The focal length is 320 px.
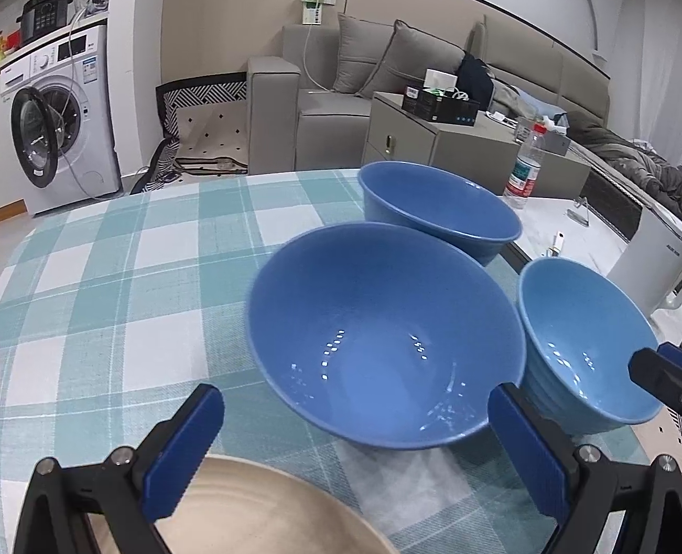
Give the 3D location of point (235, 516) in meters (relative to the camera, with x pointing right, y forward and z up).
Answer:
(-0.063, 0.139, -0.135)

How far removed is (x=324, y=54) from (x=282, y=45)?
0.234 metres

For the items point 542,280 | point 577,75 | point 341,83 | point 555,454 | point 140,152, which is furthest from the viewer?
point 577,75

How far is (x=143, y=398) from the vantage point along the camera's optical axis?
0.652ft

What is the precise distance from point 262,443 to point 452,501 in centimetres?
13.6

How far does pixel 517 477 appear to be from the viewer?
0.180m

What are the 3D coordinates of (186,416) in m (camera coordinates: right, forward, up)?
(-0.047, 0.082, -0.041)

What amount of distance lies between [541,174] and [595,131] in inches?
41.24

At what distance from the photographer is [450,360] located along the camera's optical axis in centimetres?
21.6

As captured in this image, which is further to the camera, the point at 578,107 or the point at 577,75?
the point at 578,107

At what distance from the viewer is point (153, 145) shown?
4.579 ft

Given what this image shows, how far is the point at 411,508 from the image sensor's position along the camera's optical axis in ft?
0.542

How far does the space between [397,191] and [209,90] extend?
5.712ft

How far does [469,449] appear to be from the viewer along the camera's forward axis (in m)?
0.199

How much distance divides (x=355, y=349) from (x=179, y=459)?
175mm

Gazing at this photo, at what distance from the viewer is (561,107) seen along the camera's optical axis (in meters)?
1.972

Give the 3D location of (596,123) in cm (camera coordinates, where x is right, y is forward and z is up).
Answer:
(148.0, 128.2, 93.8)

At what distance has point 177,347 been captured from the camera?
23.8 centimetres

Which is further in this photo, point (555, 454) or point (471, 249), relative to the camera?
point (471, 249)

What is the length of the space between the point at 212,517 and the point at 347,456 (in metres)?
0.099

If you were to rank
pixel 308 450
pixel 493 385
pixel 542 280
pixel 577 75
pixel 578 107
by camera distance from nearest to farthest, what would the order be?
pixel 493 385 < pixel 308 450 < pixel 542 280 < pixel 577 75 < pixel 578 107

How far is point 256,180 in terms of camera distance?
1.513 feet
